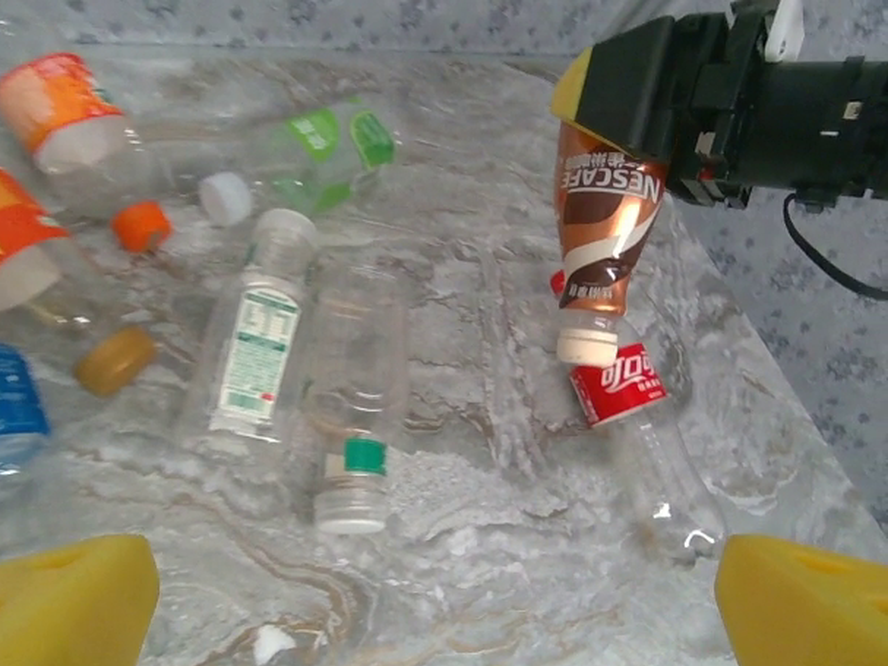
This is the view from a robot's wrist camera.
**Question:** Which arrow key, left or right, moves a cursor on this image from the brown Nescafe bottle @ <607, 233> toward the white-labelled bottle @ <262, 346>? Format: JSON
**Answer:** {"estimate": "left"}

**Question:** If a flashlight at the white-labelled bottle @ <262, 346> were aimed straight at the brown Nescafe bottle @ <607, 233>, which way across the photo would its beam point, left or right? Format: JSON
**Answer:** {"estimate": "right"}

